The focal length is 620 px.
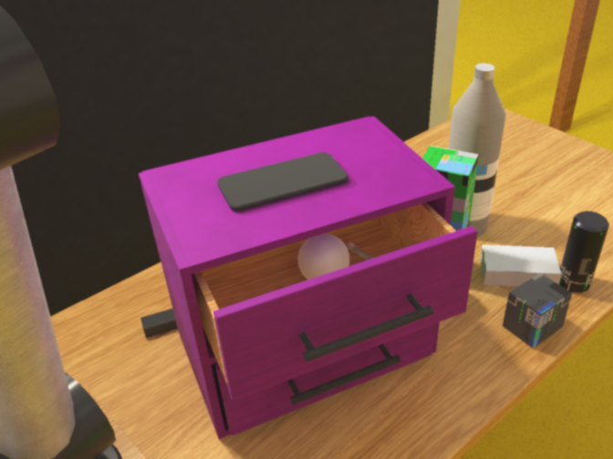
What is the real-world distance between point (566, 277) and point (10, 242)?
831 millimetres

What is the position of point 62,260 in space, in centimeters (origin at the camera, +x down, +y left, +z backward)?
(5.8, 46.2, -121.2)

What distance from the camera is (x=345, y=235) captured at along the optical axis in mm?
898

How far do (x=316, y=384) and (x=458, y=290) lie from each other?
0.759 ft

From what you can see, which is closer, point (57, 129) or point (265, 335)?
point (57, 129)

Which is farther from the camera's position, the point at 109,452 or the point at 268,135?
the point at 268,135

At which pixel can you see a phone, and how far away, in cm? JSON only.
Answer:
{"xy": [281, 181], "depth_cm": 74.9}

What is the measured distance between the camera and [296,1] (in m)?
1.285

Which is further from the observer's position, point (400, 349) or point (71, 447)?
point (400, 349)

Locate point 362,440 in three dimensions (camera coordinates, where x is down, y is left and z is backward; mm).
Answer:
(274, -73, -806)

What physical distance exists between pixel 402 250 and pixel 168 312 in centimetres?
46.3

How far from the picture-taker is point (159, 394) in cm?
88.4

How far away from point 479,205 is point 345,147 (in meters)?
0.369

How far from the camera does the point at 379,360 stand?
2.784ft

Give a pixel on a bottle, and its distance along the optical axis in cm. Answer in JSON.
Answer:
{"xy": [480, 137], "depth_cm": 100.0}

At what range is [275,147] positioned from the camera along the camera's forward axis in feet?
2.725

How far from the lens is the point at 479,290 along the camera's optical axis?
1.015 meters

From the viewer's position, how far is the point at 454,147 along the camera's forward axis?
1.039m

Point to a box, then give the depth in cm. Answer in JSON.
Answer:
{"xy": [536, 310], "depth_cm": 87.3}

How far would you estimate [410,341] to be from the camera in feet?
2.803

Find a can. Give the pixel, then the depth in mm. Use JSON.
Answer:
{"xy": [583, 250], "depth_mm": 941}
